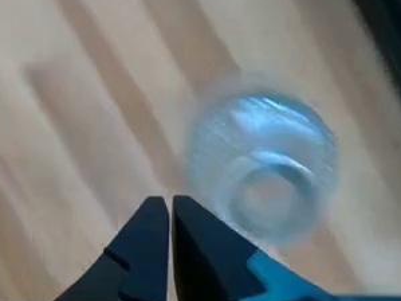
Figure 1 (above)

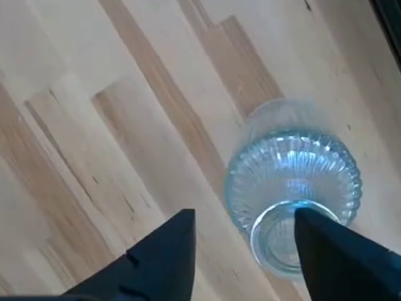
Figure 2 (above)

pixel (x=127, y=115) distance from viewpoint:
243 mm.
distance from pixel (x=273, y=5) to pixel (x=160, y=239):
170 mm.
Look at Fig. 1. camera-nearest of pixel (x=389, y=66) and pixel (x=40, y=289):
Pixel (x=389, y=66).
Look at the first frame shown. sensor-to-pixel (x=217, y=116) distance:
265 mm.
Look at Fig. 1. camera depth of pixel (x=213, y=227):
87 mm.
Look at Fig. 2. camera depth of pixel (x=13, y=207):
285 mm.
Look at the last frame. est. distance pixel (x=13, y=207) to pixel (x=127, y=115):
129 mm.
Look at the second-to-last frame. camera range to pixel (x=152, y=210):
95 mm.
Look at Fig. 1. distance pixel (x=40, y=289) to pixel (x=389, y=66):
264 mm.
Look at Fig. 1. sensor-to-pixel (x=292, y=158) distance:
270 mm.
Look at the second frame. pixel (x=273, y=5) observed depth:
204 mm.
